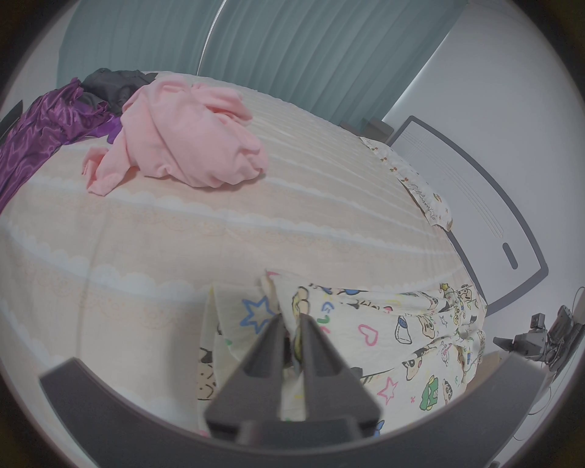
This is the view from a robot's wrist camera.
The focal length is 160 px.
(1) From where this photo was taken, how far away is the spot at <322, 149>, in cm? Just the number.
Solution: 40.2
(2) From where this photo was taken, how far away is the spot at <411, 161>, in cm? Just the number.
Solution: 96.8
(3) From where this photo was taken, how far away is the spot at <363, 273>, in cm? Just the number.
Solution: 17.6
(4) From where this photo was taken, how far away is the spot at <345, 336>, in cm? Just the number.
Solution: 10.2
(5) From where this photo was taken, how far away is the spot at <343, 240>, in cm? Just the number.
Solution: 19.5
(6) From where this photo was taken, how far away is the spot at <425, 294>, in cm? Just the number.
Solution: 19.9
